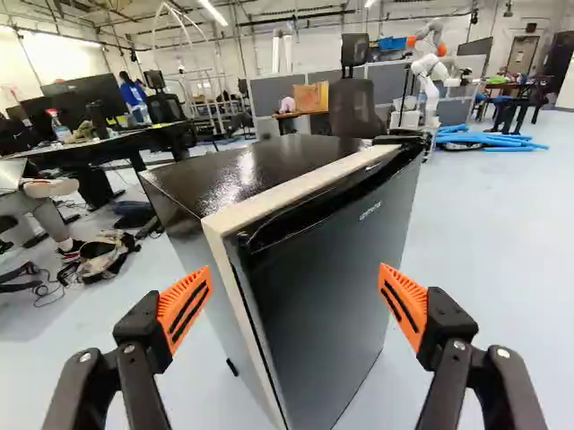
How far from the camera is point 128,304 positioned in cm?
122.6

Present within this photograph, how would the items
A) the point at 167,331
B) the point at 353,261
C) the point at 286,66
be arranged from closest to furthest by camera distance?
the point at 167,331 → the point at 353,261 → the point at 286,66

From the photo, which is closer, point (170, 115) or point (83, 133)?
point (83, 133)

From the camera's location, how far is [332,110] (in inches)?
59.86

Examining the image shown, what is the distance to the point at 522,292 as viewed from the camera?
101.5 centimetres

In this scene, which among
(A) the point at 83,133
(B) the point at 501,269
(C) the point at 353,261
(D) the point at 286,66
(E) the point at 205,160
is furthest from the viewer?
(D) the point at 286,66

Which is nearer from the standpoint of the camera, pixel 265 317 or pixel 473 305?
pixel 265 317

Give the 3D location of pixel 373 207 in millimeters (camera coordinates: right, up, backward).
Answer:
(132, 27, -362)

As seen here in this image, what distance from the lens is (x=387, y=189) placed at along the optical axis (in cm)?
38.2

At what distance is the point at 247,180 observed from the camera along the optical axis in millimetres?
346

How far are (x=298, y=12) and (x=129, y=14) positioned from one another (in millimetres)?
4230

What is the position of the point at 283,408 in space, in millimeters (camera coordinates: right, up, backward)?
(-21, -334, -382)

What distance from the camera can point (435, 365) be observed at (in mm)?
110

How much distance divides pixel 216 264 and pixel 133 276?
156.8 centimetres

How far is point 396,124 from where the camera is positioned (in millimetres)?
2730

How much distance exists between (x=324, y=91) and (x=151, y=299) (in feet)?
9.85

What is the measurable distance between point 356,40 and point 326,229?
1689 millimetres

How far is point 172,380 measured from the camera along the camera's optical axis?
0.84 m

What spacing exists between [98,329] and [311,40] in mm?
8040

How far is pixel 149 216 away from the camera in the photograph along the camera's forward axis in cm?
236.9

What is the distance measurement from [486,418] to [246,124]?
6.54 meters

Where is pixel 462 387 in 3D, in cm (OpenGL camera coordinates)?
(7.0, -6.9, -8.7)
